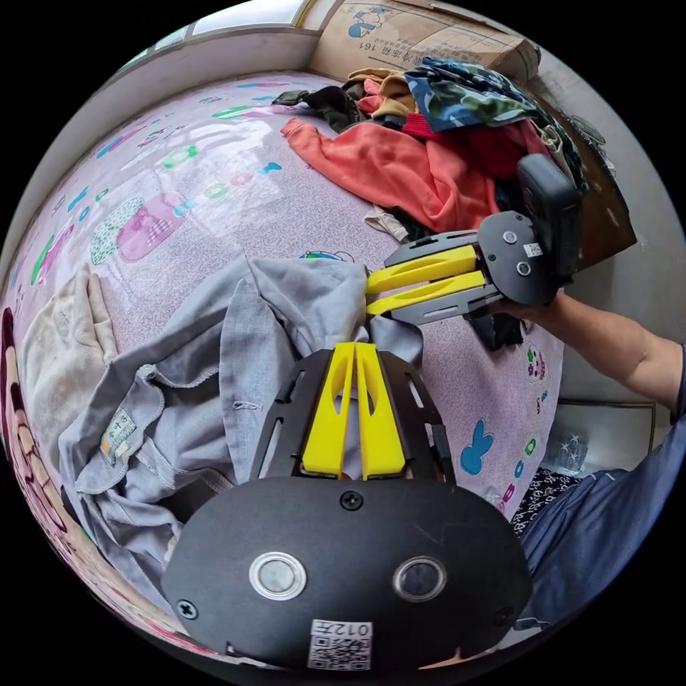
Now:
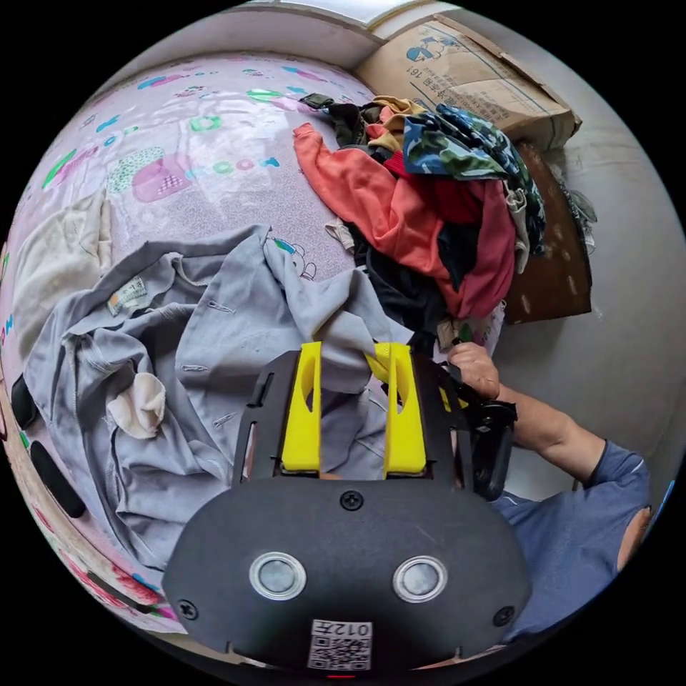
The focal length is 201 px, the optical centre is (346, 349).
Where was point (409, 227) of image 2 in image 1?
[462, 195]
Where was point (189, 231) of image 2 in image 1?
[197, 277]
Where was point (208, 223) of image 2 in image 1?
[217, 259]
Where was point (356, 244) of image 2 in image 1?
[411, 232]
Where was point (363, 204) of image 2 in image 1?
[400, 181]
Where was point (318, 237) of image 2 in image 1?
[362, 236]
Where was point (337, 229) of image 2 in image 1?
[381, 219]
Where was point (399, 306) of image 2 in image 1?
hidden
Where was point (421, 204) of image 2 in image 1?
[464, 165]
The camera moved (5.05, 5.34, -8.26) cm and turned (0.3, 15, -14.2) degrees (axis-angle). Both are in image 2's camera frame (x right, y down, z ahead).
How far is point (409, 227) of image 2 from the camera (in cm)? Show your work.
In image 1: (462, 195)
Lens distortion: too large to triangulate
Depth ≈ 39.2 cm
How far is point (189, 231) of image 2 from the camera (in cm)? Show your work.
In image 1: (197, 277)
Lens distortion: too large to triangulate
Depth ≈ 23.7 cm
